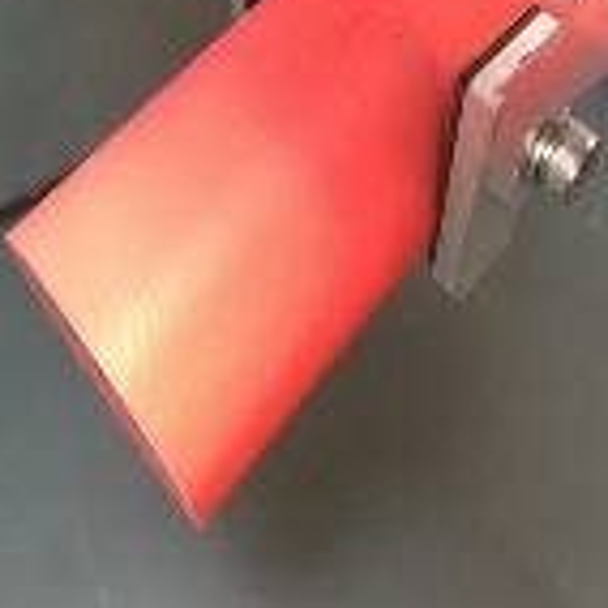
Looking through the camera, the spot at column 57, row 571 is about 20 centimeters away.
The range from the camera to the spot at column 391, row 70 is 13 centimeters.
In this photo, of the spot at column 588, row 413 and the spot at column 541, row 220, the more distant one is the spot at column 541, row 220.
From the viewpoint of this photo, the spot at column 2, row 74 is 24 centimeters away.
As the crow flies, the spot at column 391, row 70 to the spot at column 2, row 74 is 17 centimeters.
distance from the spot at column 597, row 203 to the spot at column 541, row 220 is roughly 2 centimeters
